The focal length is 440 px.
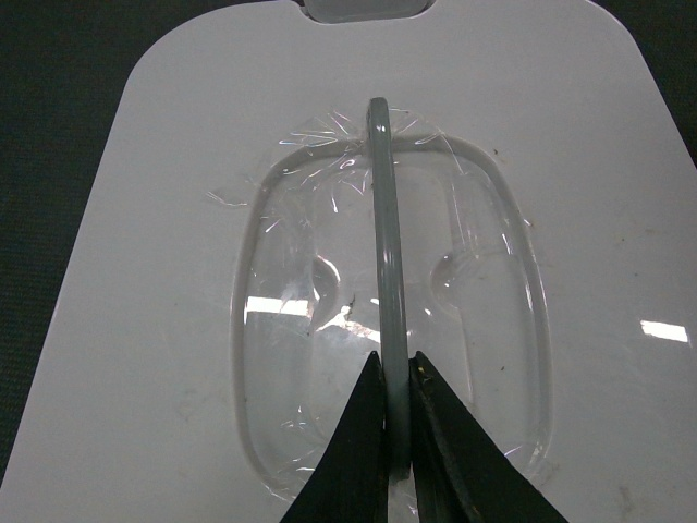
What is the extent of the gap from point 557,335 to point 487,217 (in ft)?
0.144

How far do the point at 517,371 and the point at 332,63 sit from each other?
141 millimetres

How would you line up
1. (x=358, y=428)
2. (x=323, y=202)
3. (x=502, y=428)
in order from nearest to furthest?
(x=358, y=428), (x=502, y=428), (x=323, y=202)

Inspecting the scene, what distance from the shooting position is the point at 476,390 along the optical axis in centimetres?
12.5

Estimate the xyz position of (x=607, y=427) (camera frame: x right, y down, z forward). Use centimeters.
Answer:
(7.1, 4.5, 12.6)

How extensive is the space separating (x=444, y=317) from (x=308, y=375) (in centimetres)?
4.5

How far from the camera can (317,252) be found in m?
0.146

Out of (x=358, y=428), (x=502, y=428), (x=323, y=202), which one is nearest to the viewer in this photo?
(x=358, y=428)

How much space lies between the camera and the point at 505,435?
119 millimetres

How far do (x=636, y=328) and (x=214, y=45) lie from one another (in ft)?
0.653

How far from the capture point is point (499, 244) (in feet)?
0.465

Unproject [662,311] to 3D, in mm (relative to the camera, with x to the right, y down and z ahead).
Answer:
(92, 12, 133)

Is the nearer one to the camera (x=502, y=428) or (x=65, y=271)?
(x=502, y=428)

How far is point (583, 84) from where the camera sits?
0.172 metres

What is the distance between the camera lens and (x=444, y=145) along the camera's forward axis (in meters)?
0.160

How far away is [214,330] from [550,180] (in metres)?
0.128

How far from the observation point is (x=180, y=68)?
0.190 m

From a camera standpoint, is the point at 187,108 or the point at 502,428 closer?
the point at 502,428

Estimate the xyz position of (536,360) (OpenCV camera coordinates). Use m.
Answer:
(0.050, 0.025, 0.125)

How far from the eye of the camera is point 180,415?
136 mm

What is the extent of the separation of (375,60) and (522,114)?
64 mm

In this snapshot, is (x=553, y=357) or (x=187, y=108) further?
(x=187, y=108)

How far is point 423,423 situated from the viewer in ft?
0.255
